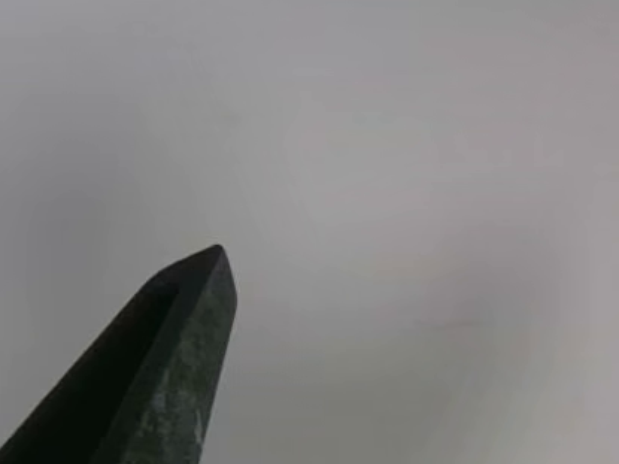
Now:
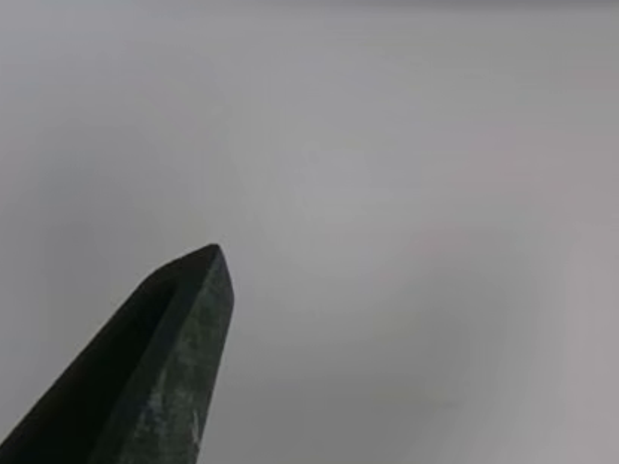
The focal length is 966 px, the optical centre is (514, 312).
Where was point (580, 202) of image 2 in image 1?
[604, 126]
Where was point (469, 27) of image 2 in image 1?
out of view
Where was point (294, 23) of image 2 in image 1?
out of view
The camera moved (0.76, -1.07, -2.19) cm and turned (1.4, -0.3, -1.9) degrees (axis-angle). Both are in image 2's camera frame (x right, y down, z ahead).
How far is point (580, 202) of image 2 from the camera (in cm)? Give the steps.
Match in image 1: (604, 126)
Lens distortion: small
With the camera's turn undone = (604, 126) rotated by (-1.4, 0.3, 1.9) degrees = (614, 153)
Disparity in y = 153 - 202 = -49 px
Pixels from centre = 153 - 312 = -159 px
Depth = (focal length * move down - pixels from centre * move ahead) / disparity = (966 * (-1.07) - (-159) * (-2.19)) / (-49) = (-1033.62 - 348.21) / (-49) = -1381.83 / (-49) = 28.2 cm
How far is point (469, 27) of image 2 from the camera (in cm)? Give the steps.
Match in image 1: out of view, so can't triangulate
Estimated depth ~ 30.6 cm
